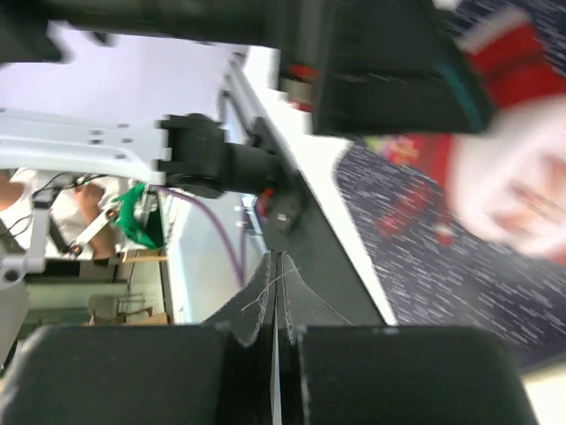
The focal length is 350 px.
Query: ok so point (420, 205) and point (107, 301), which one is further away from the camera in this shot
Result: point (107, 301)
Query: How much distance separates the camera from point (229, 59) in cm? Don't use digits.
Result: sixty-seven centimetres
Query: Give me the range from the camera to point (289, 98). (in cm) Don't use digits.
Result: fifteen centimetres
Query: which is deeper point (247, 320) or point (463, 127)
Result: point (463, 127)
